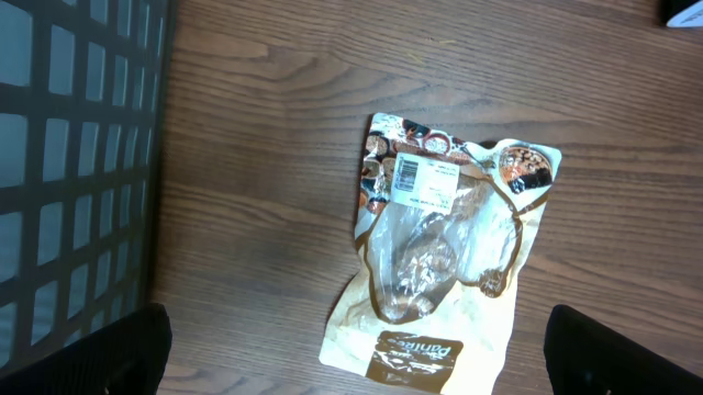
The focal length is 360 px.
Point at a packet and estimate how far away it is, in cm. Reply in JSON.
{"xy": [453, 198], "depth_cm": 27.7}
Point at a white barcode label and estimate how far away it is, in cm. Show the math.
Location: (425, 177)
Opposite edges: (393, 176), (454, 190)
Span in the image = sqrt((454 - 393)^2 + (190 - 176)^2) = 63 px
Physical span ≈ 4.8 cm
Depth = focal length * physical span / span in the image = 360 * 4.8 / 63 = 27.4 cm
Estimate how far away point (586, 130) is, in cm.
30.4
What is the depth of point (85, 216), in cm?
18.5
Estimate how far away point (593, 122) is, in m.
0.303
